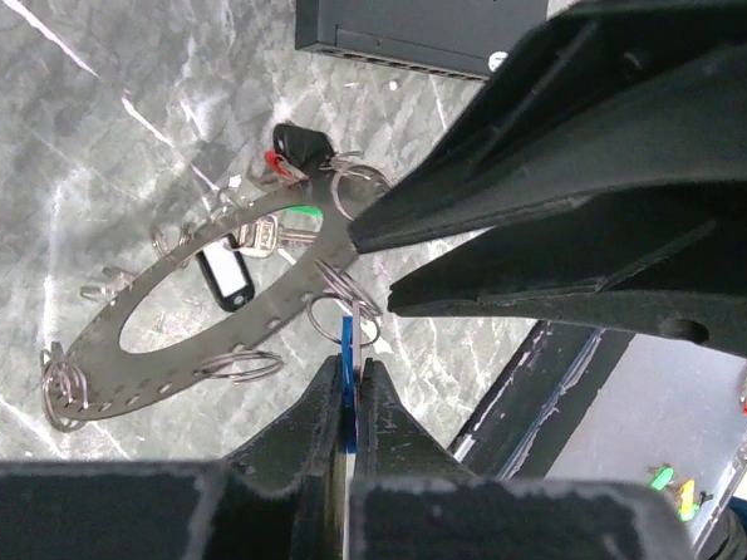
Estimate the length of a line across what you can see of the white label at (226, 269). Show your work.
True span ~ 2.8 cm
Opposite edges: (214, 241), (235, 291)
Apparent span = sqrt((235 - 214)**2 + (291 - 241)**2) = 54 px
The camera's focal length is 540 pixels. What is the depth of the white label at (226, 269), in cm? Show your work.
Depth = focal length * true span / apparent span = 540 * 2.8 / 54 = 28.0 cm
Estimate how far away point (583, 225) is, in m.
0.14
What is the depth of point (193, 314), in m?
0.28
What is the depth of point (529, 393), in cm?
45.7
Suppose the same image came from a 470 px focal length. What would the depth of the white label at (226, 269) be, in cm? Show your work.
Depth = focal length * true span / apparent span = 470 * 2.8 / 54 = 24.4 cm
